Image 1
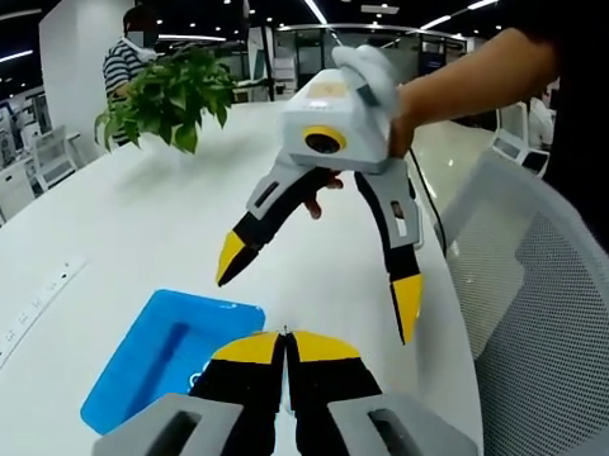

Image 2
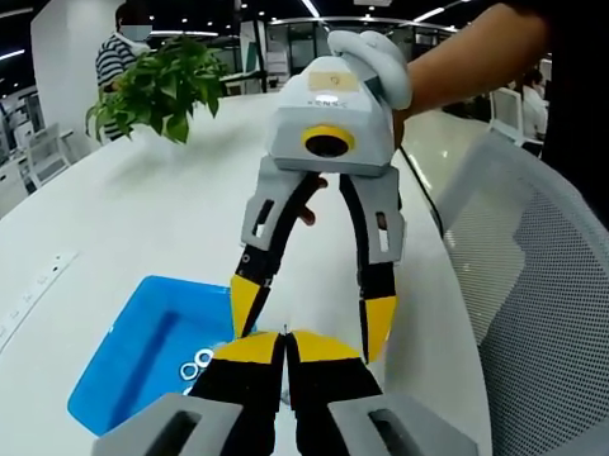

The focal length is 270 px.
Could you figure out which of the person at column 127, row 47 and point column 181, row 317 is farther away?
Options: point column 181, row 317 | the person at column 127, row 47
the person at column 127, row 47
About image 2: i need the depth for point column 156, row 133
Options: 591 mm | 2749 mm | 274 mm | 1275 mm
591 mm
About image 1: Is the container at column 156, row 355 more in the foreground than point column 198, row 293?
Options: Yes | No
Yes
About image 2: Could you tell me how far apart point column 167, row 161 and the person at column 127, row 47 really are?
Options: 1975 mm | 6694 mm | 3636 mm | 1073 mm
1073 mm
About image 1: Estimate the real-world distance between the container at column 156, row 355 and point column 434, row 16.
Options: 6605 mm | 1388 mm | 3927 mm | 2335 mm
6605 mm
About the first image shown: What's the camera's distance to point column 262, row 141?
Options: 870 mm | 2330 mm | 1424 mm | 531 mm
870 mm
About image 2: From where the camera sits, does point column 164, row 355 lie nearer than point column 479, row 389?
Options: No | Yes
No
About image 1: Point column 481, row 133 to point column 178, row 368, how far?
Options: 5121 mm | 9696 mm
5121 mm
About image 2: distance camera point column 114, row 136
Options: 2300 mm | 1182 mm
1182 mm
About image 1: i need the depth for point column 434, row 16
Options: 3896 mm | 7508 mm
3896 mm
